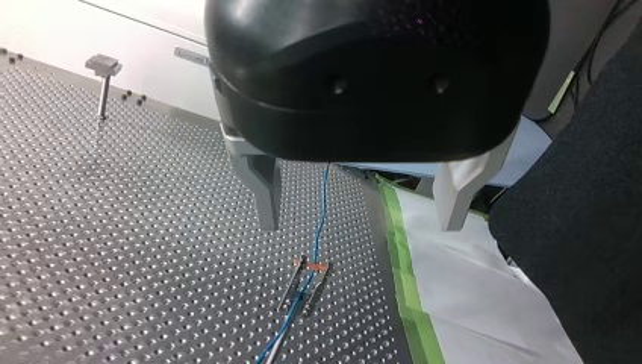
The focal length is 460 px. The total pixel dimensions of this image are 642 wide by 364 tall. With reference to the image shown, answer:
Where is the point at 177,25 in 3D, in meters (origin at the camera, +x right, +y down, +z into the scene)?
(-0.439, -0.507, 1.368)

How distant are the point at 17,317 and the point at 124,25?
1104mm

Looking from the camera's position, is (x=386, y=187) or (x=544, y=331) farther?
(x=386, y=187)

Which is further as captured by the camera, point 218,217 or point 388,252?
point 388,252

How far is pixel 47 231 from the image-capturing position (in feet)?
1.809

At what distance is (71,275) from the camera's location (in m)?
0.509

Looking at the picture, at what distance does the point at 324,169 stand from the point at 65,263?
56.9 centimetres

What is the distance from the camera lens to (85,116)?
0.810m

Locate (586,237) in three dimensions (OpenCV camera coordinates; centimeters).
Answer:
(48.7, 7.7, 86.4)

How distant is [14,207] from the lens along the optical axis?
1.847 feet

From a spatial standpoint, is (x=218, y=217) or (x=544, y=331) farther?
(x=544, y=331)

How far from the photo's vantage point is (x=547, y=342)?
764 millimetres

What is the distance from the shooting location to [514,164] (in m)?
1.167

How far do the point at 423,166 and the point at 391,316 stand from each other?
49.8cm

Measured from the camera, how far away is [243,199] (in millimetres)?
770

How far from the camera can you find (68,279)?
1.650 feet

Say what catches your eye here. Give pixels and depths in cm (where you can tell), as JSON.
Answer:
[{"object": "white sheet", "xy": [470, 288], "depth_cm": 81.5}, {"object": "flat-headed metal post", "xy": [102, 79]}, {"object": "orange-tipped clip", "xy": [309, 273]}, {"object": "blue cable", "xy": [323, 219]}]

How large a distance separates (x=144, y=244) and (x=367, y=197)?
1.581ft
